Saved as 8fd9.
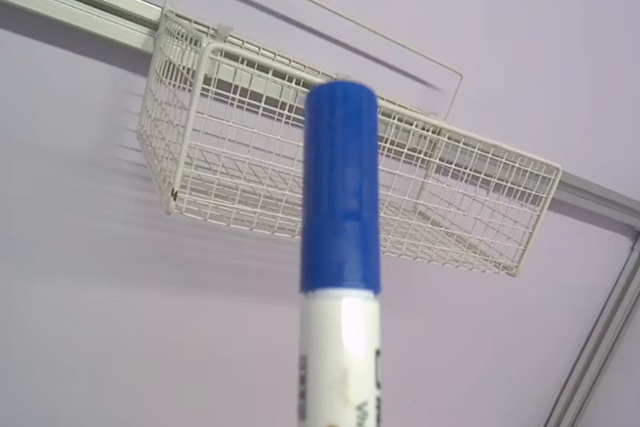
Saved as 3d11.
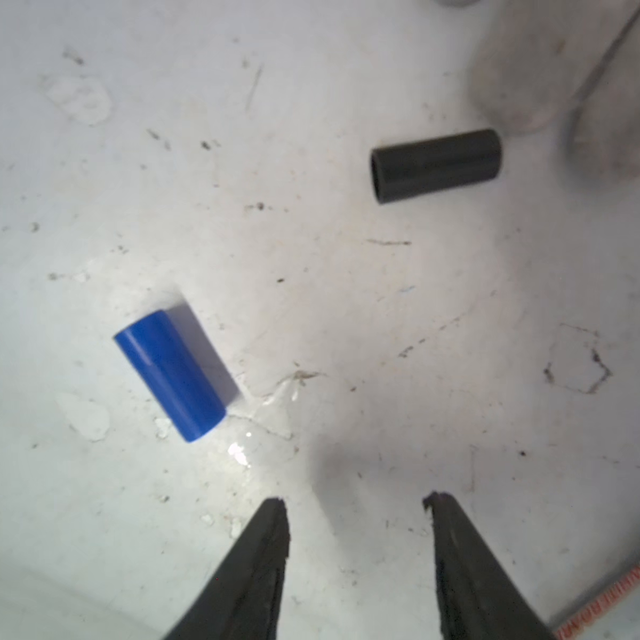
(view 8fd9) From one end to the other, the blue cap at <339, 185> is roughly 3.0 cm.
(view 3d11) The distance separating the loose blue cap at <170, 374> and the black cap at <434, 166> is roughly 8.8 cm.
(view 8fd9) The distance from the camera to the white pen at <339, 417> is 7.1 cm.
